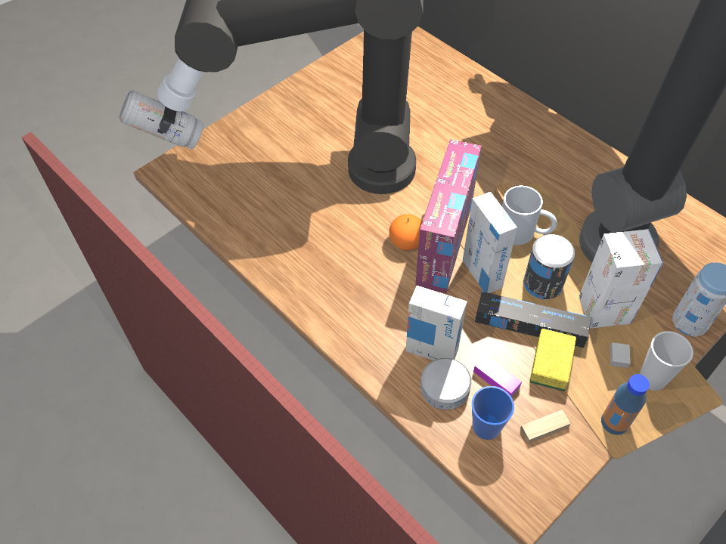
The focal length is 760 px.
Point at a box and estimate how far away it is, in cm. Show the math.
Pixel: (531, 317)
Edge pixels: (478, 306), (588, 332)
Span in the image = √((588 - 478)² + (332 - 306)²) = 113 px
Actual span ≈ 19.6 cm
Depth = focal length × actual span / span in the image = 760 × 19.6 / 113 = 131.8 cm
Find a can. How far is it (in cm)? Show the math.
Pixel: (445, 383)
Edge pixels: (442, 409), (449, 358)
Span in the image = √((449 - 442)² + (409 - 358)²) = 51 px
Actual span ≈ 8.9 cm
Depth = focal length × actual span / span in the image = 760 × 8.9 / 51 = 132.6 cm
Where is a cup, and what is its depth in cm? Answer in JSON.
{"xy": [668, 353], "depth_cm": 127.8}
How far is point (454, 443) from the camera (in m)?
1.25
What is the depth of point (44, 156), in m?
1.35
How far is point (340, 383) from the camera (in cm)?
207.8
